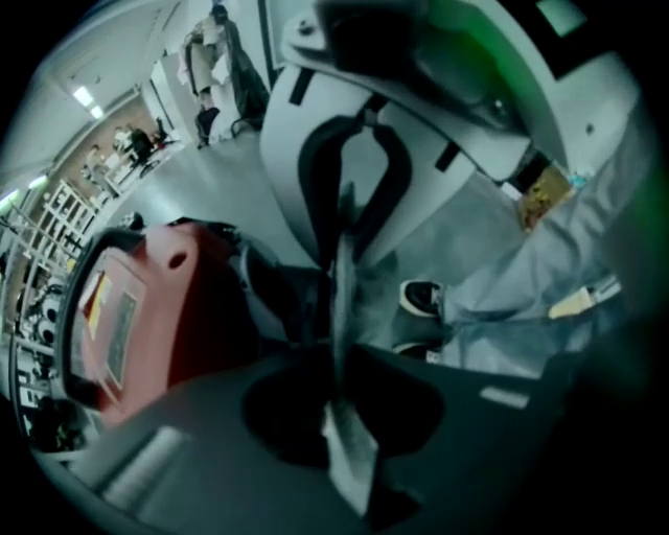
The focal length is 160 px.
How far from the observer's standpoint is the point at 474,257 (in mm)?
608

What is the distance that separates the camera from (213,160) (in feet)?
3.564

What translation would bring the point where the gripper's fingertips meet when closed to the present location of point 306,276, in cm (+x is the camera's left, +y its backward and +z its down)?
(2.8, -0.1, -4.7)

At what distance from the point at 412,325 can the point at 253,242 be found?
0.475m

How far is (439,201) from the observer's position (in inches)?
2.94

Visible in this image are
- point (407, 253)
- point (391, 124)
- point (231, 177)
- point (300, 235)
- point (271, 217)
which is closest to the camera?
point (391, 124)

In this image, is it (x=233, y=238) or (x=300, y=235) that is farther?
(x=233, y=238)

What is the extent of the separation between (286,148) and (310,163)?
15 millimetres

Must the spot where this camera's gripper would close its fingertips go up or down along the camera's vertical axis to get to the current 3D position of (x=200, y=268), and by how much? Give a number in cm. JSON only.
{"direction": "up", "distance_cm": 5.3}

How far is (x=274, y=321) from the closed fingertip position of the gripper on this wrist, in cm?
5.3

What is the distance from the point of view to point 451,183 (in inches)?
2.59

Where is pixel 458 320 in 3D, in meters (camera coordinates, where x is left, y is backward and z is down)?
(-0.361, -0.381, 0.155)

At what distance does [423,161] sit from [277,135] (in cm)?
7.6

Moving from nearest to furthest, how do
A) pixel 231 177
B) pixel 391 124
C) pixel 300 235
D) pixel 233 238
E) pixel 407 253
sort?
pixel 391 124
pixel 300 235
pixel 233 238
pixel 407 253
pixel 231 177

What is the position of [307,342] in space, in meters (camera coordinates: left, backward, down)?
(0.018, -0.096, 0.049)

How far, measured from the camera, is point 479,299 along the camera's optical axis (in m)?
0.309

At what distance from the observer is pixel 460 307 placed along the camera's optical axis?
35.6 cm

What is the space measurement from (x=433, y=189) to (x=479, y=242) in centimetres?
91.6

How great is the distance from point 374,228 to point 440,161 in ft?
0.174

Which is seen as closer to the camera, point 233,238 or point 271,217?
point 233,238

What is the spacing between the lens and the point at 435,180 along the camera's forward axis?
68 millimetres

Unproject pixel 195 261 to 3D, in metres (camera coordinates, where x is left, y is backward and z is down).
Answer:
(0.069, -0.063, -0.003)

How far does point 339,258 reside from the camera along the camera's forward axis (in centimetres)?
10.8

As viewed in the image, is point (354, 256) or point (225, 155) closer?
point (354, 256)

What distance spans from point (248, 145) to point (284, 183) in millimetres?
1725

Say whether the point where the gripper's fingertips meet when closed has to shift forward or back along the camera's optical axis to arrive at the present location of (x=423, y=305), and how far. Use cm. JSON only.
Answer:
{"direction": "forward", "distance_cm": 32.5}

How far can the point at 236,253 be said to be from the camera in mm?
137
